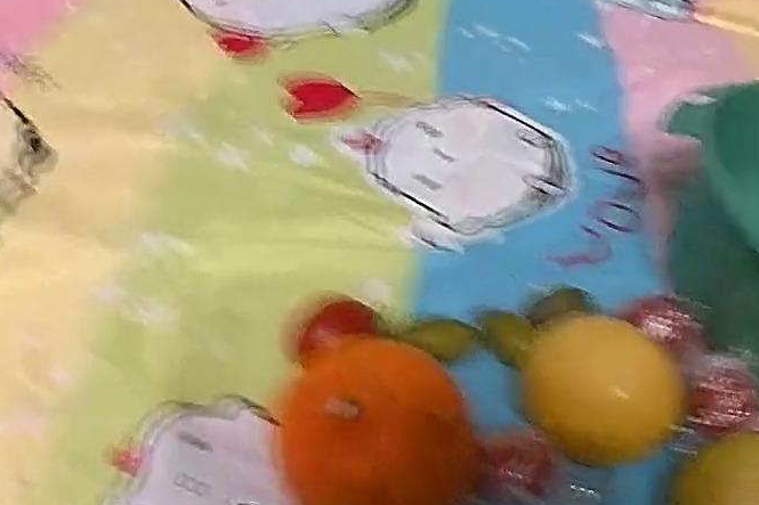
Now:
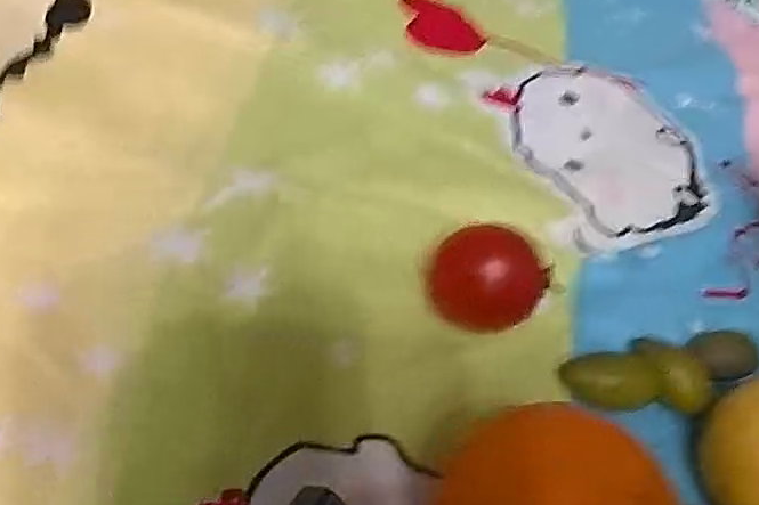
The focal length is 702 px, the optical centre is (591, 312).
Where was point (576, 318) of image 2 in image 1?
[417, 300]
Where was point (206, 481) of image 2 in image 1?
[124, 437]
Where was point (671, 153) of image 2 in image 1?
[531, 152]
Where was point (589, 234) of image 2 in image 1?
[439, 233]
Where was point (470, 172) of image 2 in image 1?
[334, 206]
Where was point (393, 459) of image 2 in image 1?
[253, 414]
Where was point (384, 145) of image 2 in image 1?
[262, 200]
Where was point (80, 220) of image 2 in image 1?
[50, 289]
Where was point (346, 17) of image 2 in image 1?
[240, 109]
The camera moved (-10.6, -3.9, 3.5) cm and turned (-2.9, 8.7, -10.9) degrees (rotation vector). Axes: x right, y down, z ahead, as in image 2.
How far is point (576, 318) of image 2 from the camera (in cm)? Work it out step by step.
Match in image 1: (417, 300)
Lens distortion: small
With the camera's turn undone = (417, 300) rotated by (2.9, -8.7, 10.9) degrees = (308, 218)
Disparity in x = 308 − 576 = -268 px
Pixels from centre = 308 − 591 = -283 px
Depth = (focal length × move right − pixels from centre × move ahead) / disparity = (702 × (-10.6) − (-283) × 3.5) / (-268) = (-7441.2 − (-990.5)) / (-268) = -6450.7 / (-268) = 24.1 cm
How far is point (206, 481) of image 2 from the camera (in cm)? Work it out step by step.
Match in image 1: (124, 437)
Lens distortion: too large to triangulate
Estimated depth ≈ 13.9 cm
